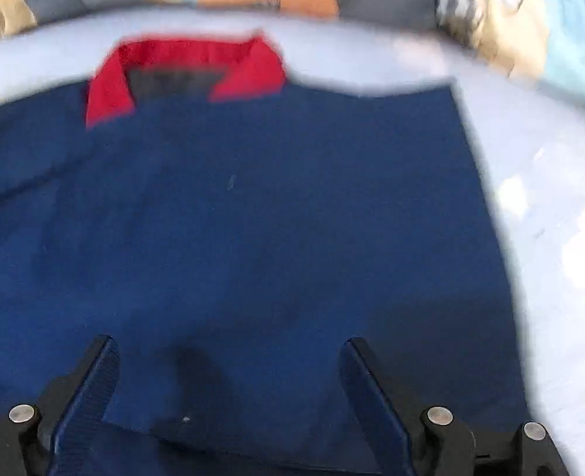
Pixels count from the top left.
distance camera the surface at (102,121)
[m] About 0.215 m
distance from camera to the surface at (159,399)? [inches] About 4.7 in
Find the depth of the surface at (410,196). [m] About 0.191 m
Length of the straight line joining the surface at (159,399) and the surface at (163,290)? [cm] About 4.8 cm
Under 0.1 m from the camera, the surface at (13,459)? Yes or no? Yes
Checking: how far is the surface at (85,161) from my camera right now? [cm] About 19.4 cm
